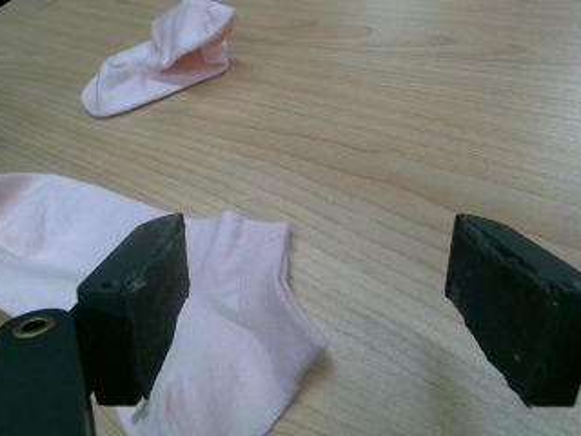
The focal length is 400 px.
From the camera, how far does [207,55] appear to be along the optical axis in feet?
0.81

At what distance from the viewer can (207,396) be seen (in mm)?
135

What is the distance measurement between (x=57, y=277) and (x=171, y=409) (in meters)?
0.09

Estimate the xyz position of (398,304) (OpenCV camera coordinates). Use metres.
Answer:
(0.039, 0.031, 0.142)

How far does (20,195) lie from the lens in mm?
208

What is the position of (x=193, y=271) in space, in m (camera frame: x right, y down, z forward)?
(-0.041, 0.023, 0.167)

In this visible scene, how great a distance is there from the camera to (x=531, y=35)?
21.2 centimetres

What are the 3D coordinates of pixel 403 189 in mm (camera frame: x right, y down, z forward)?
(49, -12, 171)

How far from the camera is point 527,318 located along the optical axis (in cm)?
7.0

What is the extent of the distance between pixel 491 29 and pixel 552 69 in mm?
46

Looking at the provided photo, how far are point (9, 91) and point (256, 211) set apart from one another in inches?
10.04

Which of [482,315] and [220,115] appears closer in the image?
[482,315]

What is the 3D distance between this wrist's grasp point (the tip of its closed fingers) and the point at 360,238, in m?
0.05

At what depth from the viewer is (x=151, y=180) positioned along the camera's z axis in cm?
20.8

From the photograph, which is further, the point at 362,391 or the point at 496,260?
the point at 362,391

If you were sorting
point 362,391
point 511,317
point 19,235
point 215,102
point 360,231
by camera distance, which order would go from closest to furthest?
point 511,317 < point 362,391 < point 360,231 < point 19,235 < point 215,102

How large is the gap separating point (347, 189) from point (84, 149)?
16.5 cm

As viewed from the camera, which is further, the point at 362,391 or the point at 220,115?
the point at 220,115

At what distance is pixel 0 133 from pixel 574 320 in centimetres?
33.0

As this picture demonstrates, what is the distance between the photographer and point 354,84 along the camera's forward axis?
0.719 ft

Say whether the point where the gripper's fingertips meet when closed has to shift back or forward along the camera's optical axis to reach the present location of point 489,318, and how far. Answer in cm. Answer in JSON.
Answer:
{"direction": "back", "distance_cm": 3.1}

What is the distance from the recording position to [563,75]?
19.0cm

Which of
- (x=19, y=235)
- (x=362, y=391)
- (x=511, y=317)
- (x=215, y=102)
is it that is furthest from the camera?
(x=215, y=102)

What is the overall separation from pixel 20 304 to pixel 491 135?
0.723ft

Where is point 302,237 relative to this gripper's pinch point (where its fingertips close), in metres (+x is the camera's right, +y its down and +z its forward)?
(-0.003, 0.002, 0.055)

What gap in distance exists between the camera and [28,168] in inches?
9.41

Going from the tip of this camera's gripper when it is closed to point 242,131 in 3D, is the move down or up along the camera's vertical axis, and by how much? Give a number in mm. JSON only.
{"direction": "up", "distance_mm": 54}
